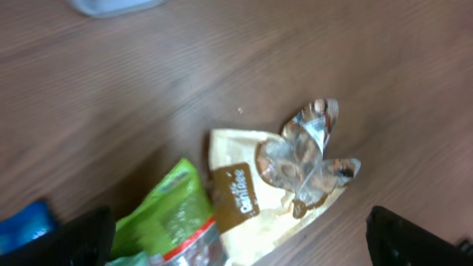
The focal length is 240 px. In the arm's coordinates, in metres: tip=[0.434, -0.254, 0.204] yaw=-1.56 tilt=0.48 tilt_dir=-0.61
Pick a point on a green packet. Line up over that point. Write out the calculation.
Green packet: at (170, 230)
Where the gripper would land: (187, 147)
Offset right in the picture: about -0.023 m
Offset up in the picture: about -0.088 m
Picture right, in the arm's axes = (cos(yaw), sin(yaw)) = (cos(-1.56), sin(-1.56)) = (0.011, -1.000)
Picture up, in the arm's axes = (-sin(yaw), cos(yaw)) = (1.000, 0.011)
Move = offset right * picture right + offset up * picture up = -0.023 * (0.011, -1.000) + (-0.088) * (1.000, 0.011) = (-0.088, 0.022) m
Goal = tip + move = (0.434, -0.254) + (-0.088, 0.022) = (0.346, -0.232) m
Distance to move = sqrt((-0.088)^2 + 0.022^2) = 0.091 m
Lined up before the move (within 0.02 m)? 0.091 >= 0.02, so no
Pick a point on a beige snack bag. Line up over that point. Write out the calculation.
Beige snack bag: at (278, 185)
Where the gripper would land: (187, 147)
Offset right in the picture: about 0.107 m
Offset up in the picture: about -0.044 m
Picture right, in the arm's axes = (cos(yaw), sin(yaw)) = (cos(-1.56), sin(-1.56)) = (0.011, -1.000)
Picture up, in the arm's axes = (-sin(yaw), cos(yaw)) = (1.000, 0.011)
Move = offset right * picture right + offset up * picture up = 0.107 * (0.011, -1.000) + (-0.044) * (1.000, 0.011) = (-0.043, -0.107) m
Goal = tip + move = (0.434, -0.254) + (-0.043, -0.107) = (0.391, -0.361) m
Distance to move = sqrt((-0.043)^2 + (-0.107)^2) = 0.115 m
Lined up before the move (within 0.02 m)? 0.115 >= 0.02, so no
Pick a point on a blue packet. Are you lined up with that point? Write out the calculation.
Blue packet: at (32, 222)
Where the gripper would land: (187, 147)
Offset right in the picture: about -0.156 m
Offset up in the picture: about -0.067 m
Picture right, in the arm's axes = (cos(yaw), sin(yaw)) = (cos(-1.56), sin(-1.56)) = (0.011, -1.000)
Picture up, in the arm's axes = (-sin(yaw), cos(yaw)) = (1.000, 0.011)
Move = offset right * picture right + offset up * picture up = -0.156 * (0.011, -1.000) + (-0.067) * (1.000, 0.011) = (-0.069, 0.155) m
Goal = tip + move = (0.434, -0.254) + (-0.069, 0.155) = (0.365, -0.099) m
Distance to move = sqrt((-0.069)^2 + 0.155^2) = 0.170 m
Lined up (within 0.02 m)? 0.170 >= 0.02, so no
